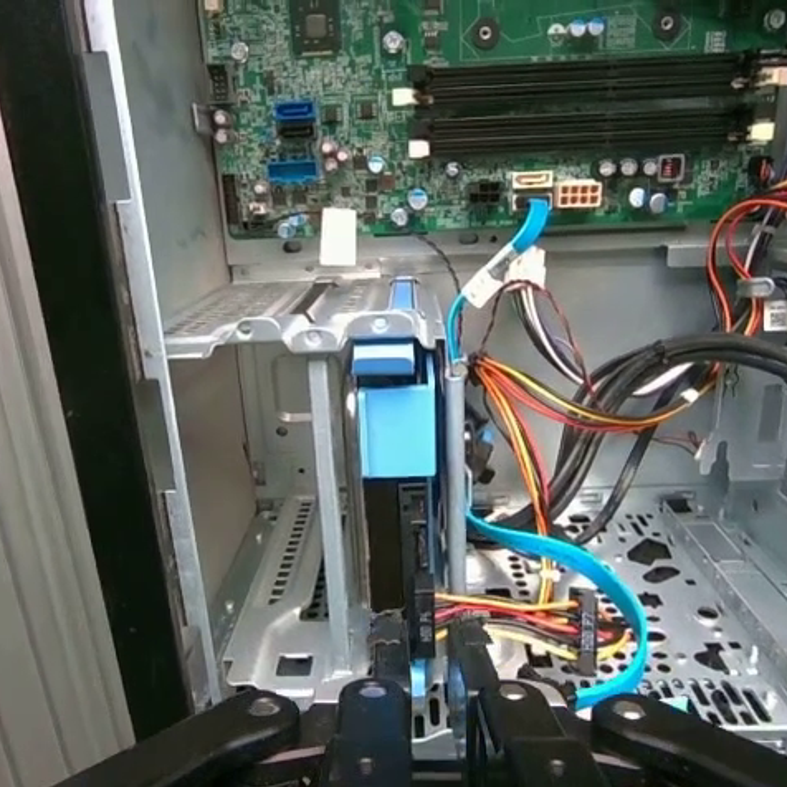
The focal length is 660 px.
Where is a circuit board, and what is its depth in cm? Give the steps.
Location: (313, 131)
Edge pixels: (214, 119), (766, 119)
Apparent size = 766 - 214 = 552 px
True size ~ 23.1 cm
Depth = focal length * true size / apparent size = 660 * 23.1 / 552 = 27.6 cm
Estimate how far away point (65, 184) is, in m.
0.150
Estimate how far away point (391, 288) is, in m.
0.268
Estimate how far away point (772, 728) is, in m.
0.213
